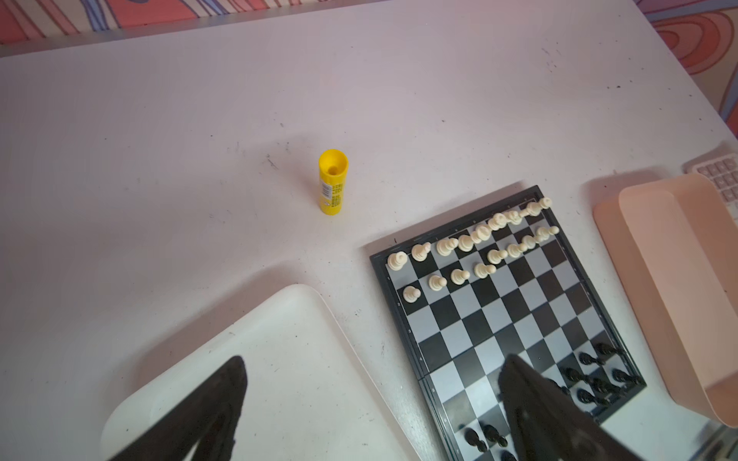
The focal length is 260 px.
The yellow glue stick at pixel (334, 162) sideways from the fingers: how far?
Left: 2.9 centimeters
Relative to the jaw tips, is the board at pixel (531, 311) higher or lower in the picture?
Higher
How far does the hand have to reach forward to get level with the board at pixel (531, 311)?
Approximately 16.1 centimeters
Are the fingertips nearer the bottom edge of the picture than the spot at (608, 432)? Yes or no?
No
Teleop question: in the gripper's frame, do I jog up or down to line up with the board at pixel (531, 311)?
Down
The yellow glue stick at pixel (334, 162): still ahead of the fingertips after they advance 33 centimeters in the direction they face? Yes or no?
No
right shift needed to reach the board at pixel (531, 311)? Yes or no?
Yes
